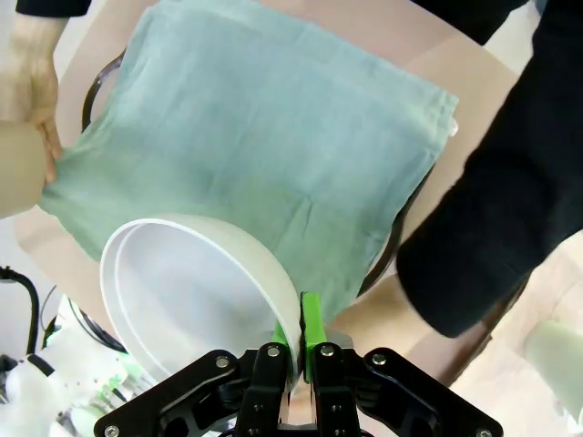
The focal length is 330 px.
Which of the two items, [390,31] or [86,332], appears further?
[86,332]

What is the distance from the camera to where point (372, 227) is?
354mm

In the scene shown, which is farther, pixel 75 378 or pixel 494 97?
pixel 75 378

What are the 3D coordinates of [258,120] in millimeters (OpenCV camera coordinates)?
(-42, -117, 356)

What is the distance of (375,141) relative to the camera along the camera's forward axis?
34.0 cm

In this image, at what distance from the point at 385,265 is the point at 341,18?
28.7 centimetres

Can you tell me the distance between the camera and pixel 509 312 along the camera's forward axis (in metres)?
0.328

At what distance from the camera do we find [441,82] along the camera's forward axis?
331 mm

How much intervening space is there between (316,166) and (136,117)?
235 mm

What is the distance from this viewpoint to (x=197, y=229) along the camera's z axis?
11.6 centimetres

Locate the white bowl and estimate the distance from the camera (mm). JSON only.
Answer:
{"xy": [186, 291], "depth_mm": 170}

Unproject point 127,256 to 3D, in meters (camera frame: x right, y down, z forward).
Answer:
(-0.084, 0.015, 0.150)

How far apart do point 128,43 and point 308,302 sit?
404mm

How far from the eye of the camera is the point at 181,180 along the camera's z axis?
367 millimetres

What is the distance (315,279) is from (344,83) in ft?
0.712

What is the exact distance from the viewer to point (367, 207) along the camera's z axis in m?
0.353

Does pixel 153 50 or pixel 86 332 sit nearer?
pixel 153 50

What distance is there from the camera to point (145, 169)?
0.362 metres
